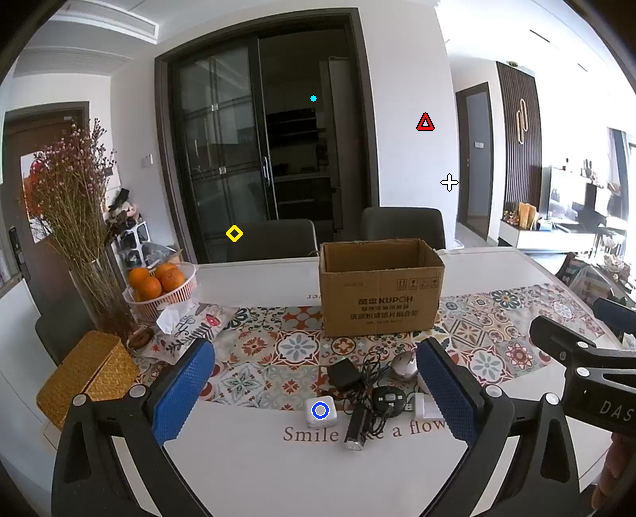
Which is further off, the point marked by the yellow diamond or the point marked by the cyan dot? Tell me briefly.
That's the point marked by the cyan dot.

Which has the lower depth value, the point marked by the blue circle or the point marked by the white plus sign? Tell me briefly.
Pretty sure it's the point marked by the blue circle.

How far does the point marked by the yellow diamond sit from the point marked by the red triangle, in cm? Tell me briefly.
About 138.5 cm apart.

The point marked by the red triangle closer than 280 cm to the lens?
Yes.

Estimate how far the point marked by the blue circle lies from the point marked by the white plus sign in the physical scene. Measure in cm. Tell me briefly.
It comes to 168.4 cm.

